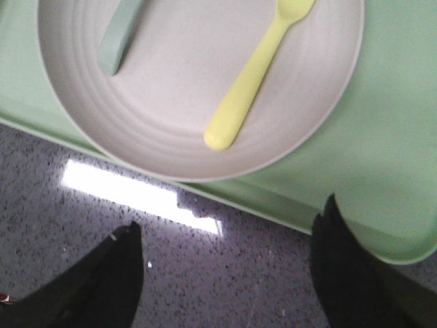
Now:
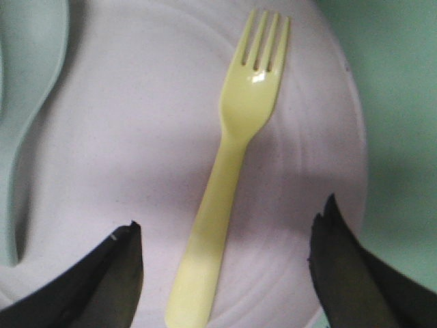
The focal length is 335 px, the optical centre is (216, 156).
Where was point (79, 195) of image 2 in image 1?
[169, 39]
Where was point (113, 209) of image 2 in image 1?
[187, 54]
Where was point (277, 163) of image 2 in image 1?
[303, 50]
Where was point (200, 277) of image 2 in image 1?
[234, 113]
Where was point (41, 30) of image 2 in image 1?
out of view
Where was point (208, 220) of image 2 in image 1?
[250, 74]
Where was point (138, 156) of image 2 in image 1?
[214, 23]
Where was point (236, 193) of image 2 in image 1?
[272, 62]
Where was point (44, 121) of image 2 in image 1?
out of view
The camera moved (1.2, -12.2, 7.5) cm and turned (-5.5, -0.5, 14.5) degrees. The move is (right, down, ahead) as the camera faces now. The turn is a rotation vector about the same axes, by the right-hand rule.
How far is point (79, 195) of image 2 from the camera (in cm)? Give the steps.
Match in image 1: (169, 39)
Lens distortion: small
With the camera's turn undone = (169, 39) rotated by (5.5, 0.5, -14.5) degrees = (137, 18)
Parallax in y = 18 - 195 = -177 px
Pixels from centre = 18 - 156 = -138 px
Depth = (focal length * move down - pixels from centre * move ahead) / parallax = (335 * (-12.2) - (-138) * 7.5) / (-177) = (-4087 - (-1035)) / (-177) = -3052 / (-177) = 17.2 cm
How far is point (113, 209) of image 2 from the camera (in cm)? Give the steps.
Match in image 1: (187, 54)
Lens distortion: small
With the camera's turn undone = (187, 54) rotated by (5.5, 0.5, -14.5) degrees = (159, 29)
Parallax in y = 29 - 209 = -180 px
Pixels from centre = 29 - 156 = -127 px
Depth = (focal length * move down - pixels from centre * move ahead) / parallax = (335 * (-12.2) - (-127) * 7.5) / (-180) = (-4087 - (-952.5)) / (-180) = -3134.5 / (-180) = 17.4 cm
